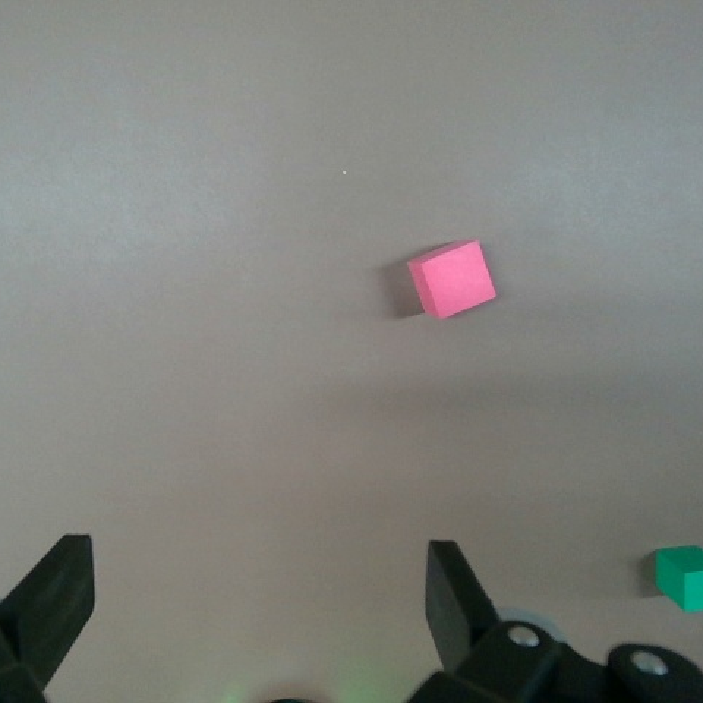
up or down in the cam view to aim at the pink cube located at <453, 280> up
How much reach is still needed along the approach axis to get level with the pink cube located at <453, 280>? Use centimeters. 39.7 cm
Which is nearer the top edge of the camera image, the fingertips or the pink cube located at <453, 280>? the pink cube located at <453, 280>
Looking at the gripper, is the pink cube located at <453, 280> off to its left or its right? right
